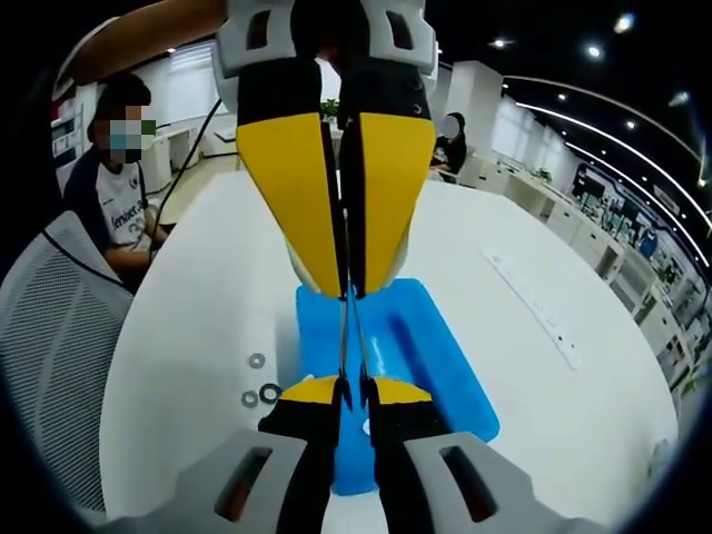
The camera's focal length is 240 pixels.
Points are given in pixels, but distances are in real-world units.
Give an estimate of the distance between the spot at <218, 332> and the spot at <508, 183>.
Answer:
3231 millimetres
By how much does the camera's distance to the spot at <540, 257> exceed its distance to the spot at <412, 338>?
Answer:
239 millimetres
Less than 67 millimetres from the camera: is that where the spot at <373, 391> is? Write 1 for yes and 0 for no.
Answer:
0
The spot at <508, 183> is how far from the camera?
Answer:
2394 millimetres
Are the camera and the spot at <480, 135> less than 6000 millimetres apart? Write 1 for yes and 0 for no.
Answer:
1
